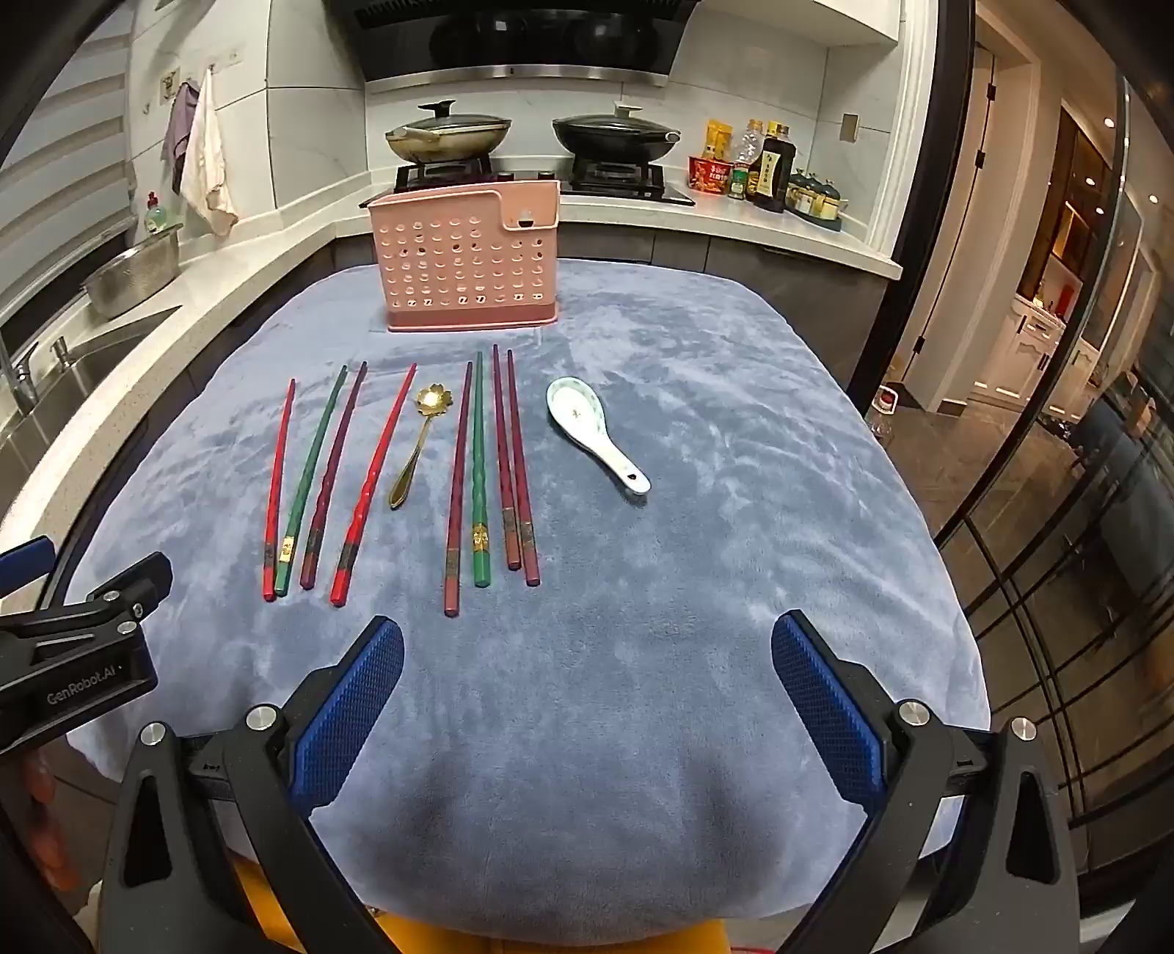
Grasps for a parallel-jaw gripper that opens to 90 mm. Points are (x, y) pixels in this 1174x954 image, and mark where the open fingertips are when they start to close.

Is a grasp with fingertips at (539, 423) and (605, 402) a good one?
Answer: Yes

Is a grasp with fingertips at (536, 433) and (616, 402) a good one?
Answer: Yes

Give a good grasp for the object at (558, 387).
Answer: [[539, 434], [618, 411]]

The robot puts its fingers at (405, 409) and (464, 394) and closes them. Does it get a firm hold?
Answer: Yes

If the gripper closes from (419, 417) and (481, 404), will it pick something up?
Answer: No

